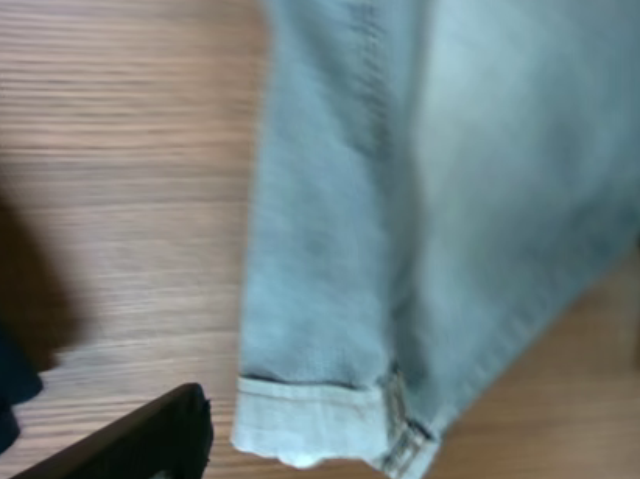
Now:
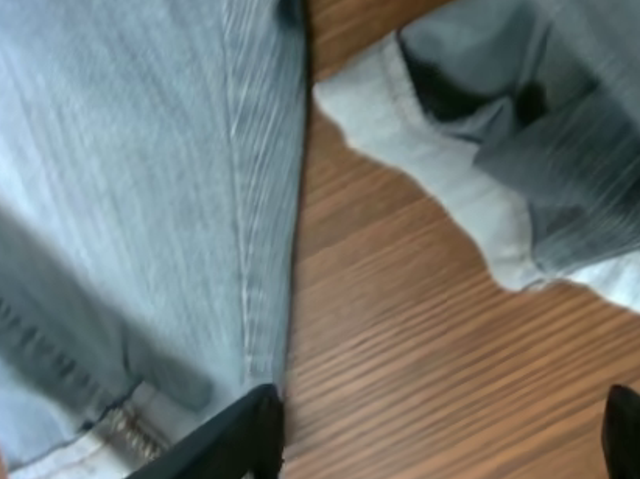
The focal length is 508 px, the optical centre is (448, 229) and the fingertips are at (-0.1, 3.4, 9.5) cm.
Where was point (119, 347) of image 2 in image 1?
[402, 320]
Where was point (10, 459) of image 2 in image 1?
[253, 366]
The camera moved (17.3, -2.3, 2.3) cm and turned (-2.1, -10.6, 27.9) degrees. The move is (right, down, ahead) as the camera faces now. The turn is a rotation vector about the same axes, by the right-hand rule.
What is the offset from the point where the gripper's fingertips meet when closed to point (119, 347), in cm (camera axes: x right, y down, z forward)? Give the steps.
Match in image 1: (402, 320)
Lens distortion: small
With the camera's turn undone = (402, 320) rotated by (2.1, 10.6, -27.9) degrees = (536, 291)
Disparity in x = 536 - 119 = 417 px
Pixels from centre = 536 - 448 = 88 px
Depth = (focal length × move right - pixels from centre × move ahead) / disparity = (508 × 17.3 - 88 × 2.3) / 417 = (8788.4 - 202.4) / 417 = 8586 / 417 = 20.6 cm
Right of the camera ≈ -13.5 cm
Down from the camera ≈ 4.9 cm
Offset = (right, down, depth) - fingertips = (-13.5, 4.9, 20.6) - (-0.1, 3.4, 9.5) = (-13.4, 1.5, 11.1) cm
Would closing now pinch that exact spot? no
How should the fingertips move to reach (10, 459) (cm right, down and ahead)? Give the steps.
Match in image 1: (253, 366)
Lens distortion: small
With the camera's turn undone = (253, 366) rotated by (2.1, 10.6, -27.9) degrees = (429, 392)
Disparity in x = 429 - 10 = 419 px
Pixels from centre = 429 - 448 = -19 px
Depth = (focal length × move right - pixels from centre × move ahead) / disparity = (508 × 17.3 - (-19) × 2.3) / 419 = (8788.4 - (-43.7)) / 419 = 8832.1 / 419 = 21.1 cm
Right of the camera ≈ -18.5 cm
Down from the camera ≈ 9.7 cm
Offset = (right, down, depth) - fingertips = (-18.5, 9.7, 21.1) - (-0.1, 3.4, 9.5) = (-18.4, 6.3, 11.6) cm
Would closing now pinch that exact spot? no
